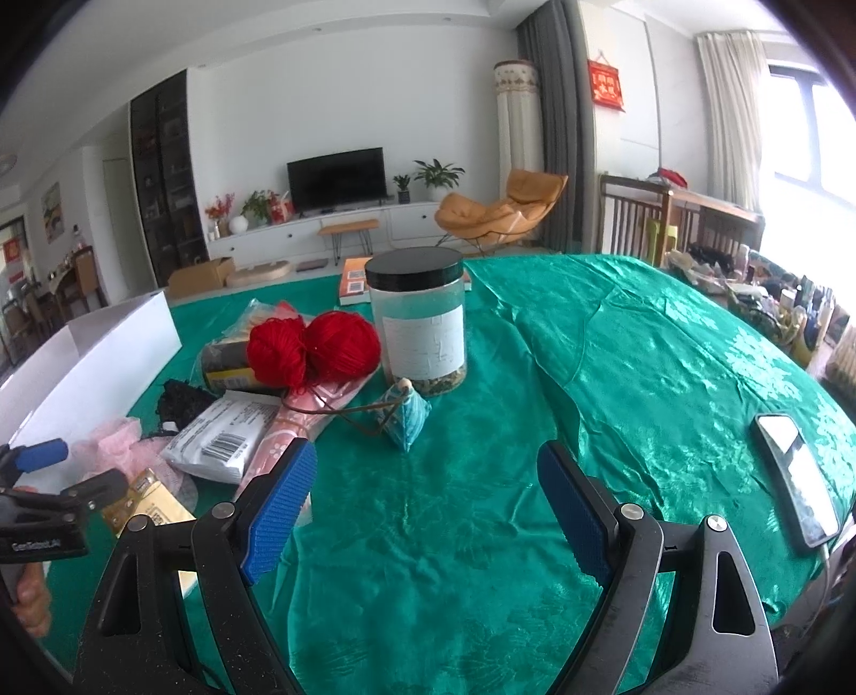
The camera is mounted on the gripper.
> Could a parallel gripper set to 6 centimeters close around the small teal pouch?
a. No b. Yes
b
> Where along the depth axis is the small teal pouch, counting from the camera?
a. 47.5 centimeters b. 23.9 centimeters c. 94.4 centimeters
b
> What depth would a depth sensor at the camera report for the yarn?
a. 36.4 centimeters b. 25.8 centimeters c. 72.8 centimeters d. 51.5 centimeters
b
